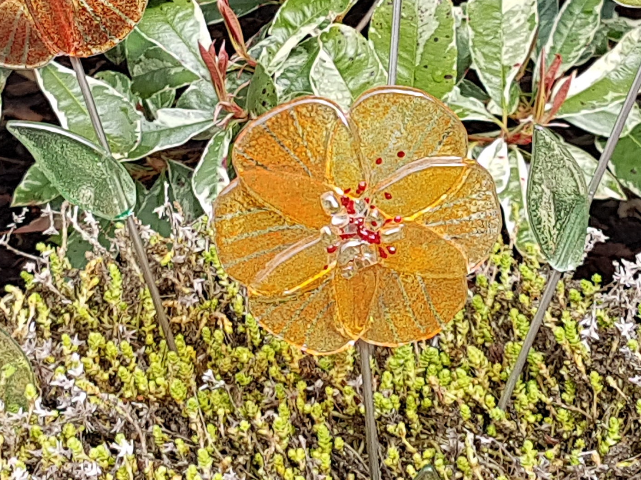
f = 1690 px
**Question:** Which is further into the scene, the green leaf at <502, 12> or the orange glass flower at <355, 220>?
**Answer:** The green leaf.

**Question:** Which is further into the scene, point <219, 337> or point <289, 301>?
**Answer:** Point <219, 337>.

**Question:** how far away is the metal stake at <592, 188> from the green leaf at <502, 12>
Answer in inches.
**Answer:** 3.6 in.

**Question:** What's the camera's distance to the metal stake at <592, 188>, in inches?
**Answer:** 26.1 in.

